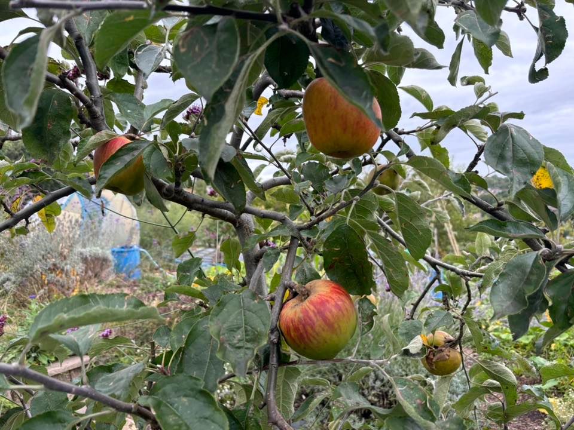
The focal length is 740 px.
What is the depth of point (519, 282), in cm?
57.3
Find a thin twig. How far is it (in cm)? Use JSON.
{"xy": [427, 257], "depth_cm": 83.1}
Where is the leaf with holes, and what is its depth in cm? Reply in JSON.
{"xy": [240, 328], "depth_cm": 55.7}
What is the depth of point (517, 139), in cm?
61.5
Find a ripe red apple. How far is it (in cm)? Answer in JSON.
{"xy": [337, 122], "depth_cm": 58.7}
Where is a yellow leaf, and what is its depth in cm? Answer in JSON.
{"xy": [46, 217], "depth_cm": 104.9}
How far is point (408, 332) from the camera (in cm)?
69.1
